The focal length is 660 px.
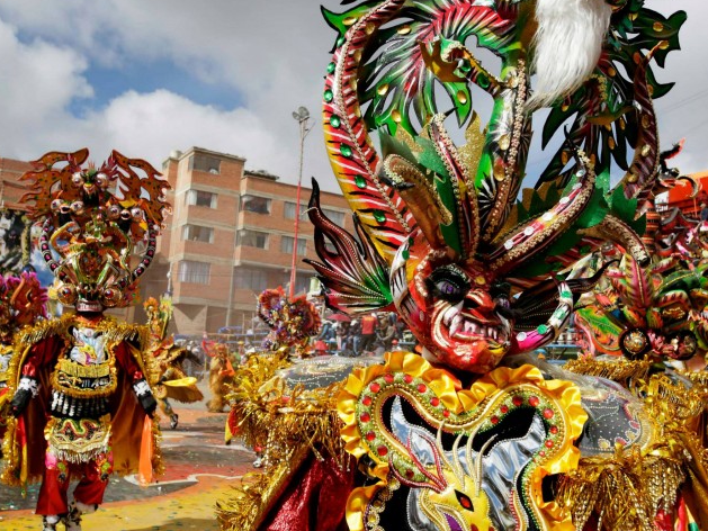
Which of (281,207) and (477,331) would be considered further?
(281,207)

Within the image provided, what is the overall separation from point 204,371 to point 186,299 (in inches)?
472

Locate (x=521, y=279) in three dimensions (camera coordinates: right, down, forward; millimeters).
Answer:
(551, 46, 2172)

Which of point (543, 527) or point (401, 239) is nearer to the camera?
point (543, 527)

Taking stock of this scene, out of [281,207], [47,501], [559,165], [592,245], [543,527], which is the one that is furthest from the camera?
[281,207]

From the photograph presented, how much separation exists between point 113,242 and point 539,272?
13.3ft

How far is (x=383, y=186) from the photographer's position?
250 cm

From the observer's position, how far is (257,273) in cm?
3753

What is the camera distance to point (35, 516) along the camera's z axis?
5.79 meters

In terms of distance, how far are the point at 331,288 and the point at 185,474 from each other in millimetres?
6370

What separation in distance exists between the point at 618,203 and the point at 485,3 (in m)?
0.97

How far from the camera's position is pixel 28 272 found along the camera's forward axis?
778 cm

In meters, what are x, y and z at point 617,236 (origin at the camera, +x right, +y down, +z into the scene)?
(0.86, -0.09, 2.16)

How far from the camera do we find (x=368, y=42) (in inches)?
106

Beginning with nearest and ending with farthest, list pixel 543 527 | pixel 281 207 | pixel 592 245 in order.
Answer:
pixel 543 527
pixel 592 245
pixel 281 207

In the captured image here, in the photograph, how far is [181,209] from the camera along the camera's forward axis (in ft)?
119

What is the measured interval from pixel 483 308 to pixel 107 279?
395 centimetres

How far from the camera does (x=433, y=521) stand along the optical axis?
1.87 m

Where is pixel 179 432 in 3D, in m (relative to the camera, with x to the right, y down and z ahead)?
(-3.10, 2.97, 11.81)

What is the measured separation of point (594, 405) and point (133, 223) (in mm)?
4375

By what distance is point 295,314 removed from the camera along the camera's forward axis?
37.4ft

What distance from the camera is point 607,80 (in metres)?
2.61

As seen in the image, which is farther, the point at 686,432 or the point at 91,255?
the point at 91,255
